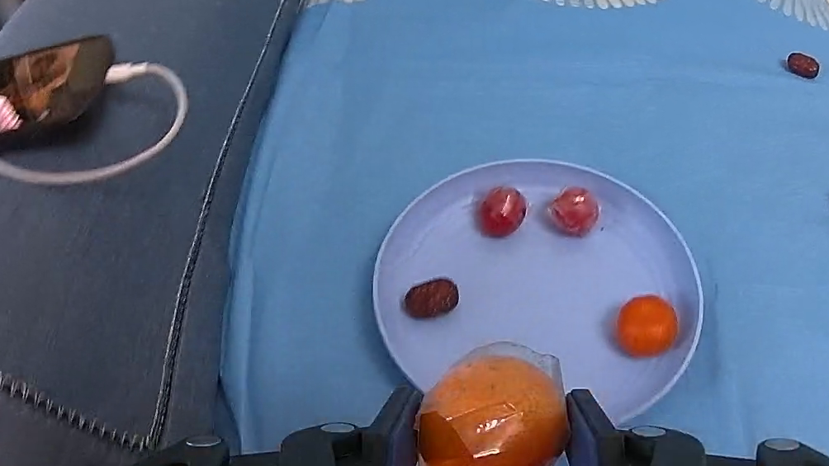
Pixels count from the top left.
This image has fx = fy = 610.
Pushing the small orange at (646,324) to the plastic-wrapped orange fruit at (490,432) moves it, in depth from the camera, closer
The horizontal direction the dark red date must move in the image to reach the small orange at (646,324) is right.
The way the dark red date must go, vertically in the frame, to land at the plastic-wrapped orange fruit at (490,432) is down.
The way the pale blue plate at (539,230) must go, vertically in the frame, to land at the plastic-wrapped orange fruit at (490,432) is down.
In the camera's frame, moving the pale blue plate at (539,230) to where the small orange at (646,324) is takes 5.9 cm to the right, 5.7 cm down and 6.3 cm back.
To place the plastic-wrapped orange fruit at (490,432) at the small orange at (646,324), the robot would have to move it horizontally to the right in the image.
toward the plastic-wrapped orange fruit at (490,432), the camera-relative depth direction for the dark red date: closer
